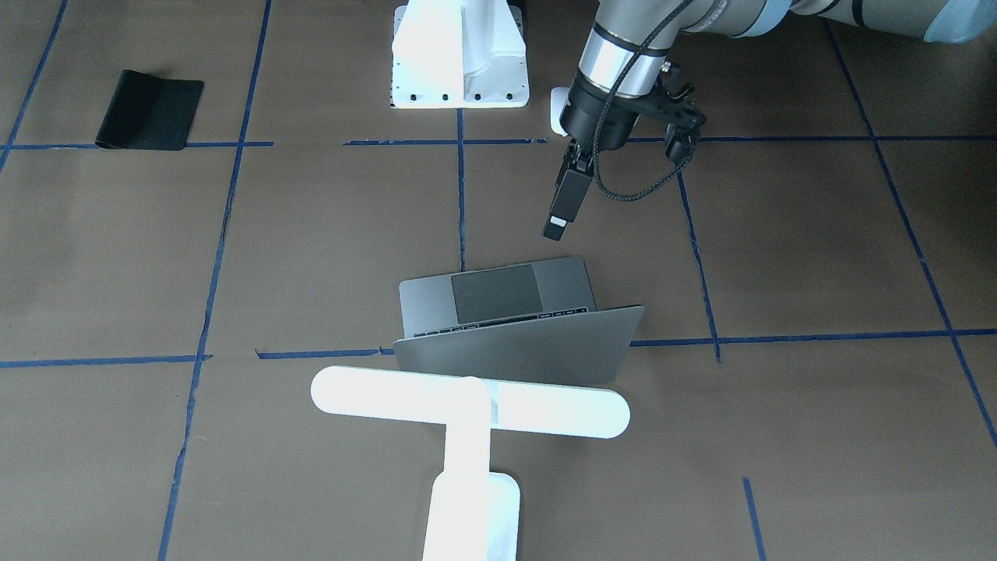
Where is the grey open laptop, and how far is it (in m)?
(537, 326), 0.641 m
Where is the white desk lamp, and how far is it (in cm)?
(473, 516), 41.6 cm
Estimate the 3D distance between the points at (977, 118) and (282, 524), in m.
1.455
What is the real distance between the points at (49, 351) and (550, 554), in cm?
79.5
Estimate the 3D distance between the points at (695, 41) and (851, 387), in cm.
74.3
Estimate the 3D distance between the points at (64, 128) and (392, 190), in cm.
60.4
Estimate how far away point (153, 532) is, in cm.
71.3
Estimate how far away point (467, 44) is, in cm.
96.4
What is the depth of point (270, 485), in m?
0.748
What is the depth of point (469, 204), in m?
0.943
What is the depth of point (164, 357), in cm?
81.2
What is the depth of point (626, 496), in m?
0.755
